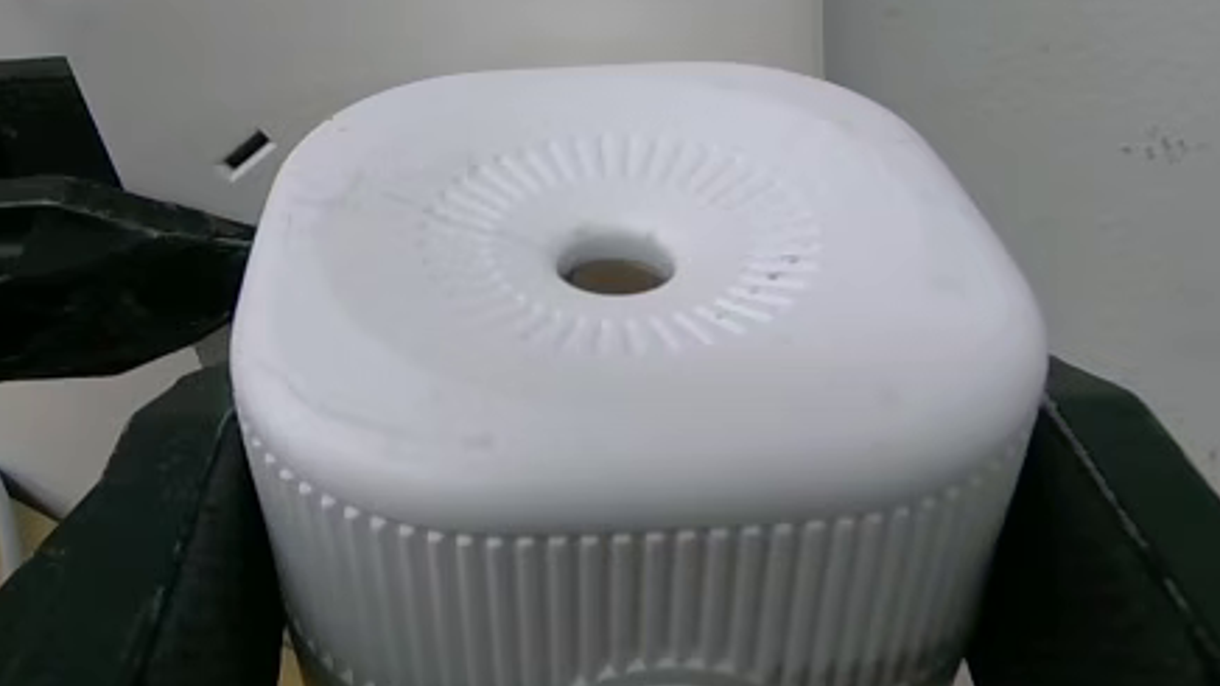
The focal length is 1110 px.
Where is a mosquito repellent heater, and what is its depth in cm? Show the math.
Pixel: (625, 396)
Edge pixels: (258, 495), (1014, 495)
Apparent size = 1014 - 258 = 756 px
Physical size: about 5.0 cm
Depth = focal length * physical size / apparent size = 1110 * 5.0 / 756 = 7.3 cm
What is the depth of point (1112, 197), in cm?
15.9
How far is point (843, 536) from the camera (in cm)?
6.6
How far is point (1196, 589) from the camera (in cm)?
6.3
